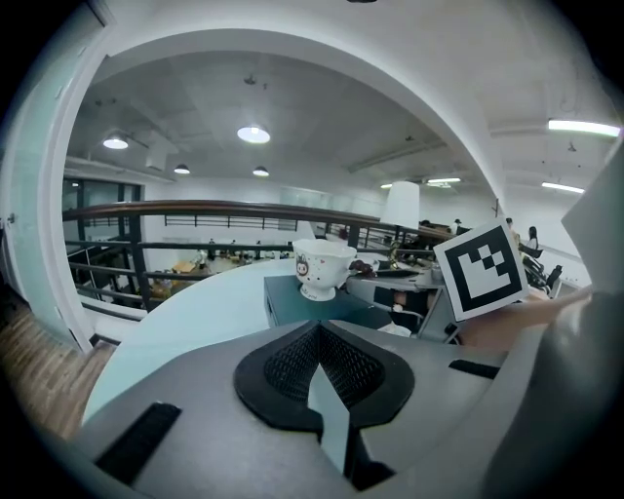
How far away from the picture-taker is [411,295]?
0.130 metres

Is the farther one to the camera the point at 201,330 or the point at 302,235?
the point at 302,235

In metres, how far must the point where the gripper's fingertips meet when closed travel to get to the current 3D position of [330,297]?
0.129

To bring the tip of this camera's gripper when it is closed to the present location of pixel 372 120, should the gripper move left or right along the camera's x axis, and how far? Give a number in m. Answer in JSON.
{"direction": "right", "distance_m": 1.292}

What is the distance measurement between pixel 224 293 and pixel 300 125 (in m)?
4.290

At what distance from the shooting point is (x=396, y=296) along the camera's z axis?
0.141 metres

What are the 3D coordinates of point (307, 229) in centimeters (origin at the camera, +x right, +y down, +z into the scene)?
(-26.7, -64.6, 483.2)

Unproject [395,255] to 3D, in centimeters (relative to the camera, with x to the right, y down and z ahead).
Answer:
(33.2, 2.8, 57.4)

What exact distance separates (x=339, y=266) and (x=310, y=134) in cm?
464.0

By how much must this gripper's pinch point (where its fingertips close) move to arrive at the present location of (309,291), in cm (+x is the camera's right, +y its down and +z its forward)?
(-1.8, 1.5, 11.9)

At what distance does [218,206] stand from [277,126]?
12.918 ft

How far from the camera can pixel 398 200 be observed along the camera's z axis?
1.643ft

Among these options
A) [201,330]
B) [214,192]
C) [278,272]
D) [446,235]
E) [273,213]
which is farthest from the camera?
[214,192]

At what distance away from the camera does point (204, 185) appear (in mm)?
4407

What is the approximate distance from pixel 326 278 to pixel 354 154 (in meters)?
5.485

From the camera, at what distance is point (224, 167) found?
4287mm

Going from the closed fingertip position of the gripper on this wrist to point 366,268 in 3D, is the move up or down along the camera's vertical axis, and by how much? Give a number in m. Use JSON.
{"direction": "up", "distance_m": 0.026}

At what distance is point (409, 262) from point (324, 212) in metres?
3.255

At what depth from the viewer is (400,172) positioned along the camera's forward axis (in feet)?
16.353

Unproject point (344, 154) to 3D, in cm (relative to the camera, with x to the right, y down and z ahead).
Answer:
(99.2, -326.0, 453.7)

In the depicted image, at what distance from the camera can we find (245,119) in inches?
104.95

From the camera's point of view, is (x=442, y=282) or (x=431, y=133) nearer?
(x=442, y=282)

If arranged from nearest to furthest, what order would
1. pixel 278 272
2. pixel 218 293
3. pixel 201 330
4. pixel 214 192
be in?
pixel 201 330, pixel 218 293, pixel 278 272, pixel 214 192

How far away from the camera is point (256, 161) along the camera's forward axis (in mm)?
4494

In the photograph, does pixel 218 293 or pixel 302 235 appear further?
pixel 302 235

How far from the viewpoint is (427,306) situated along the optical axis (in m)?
0.119

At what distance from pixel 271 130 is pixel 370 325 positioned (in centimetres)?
473.1
